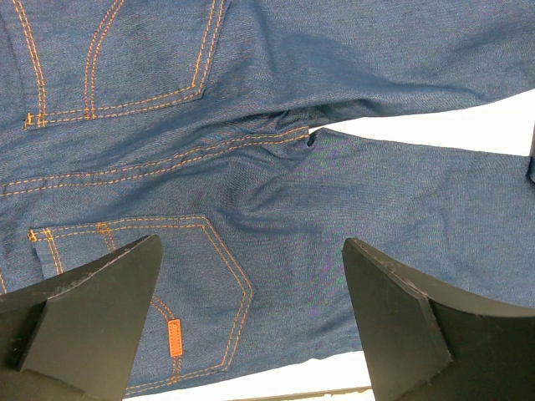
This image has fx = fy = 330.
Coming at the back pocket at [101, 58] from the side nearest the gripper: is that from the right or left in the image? Right
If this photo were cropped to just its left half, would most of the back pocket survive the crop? Yes
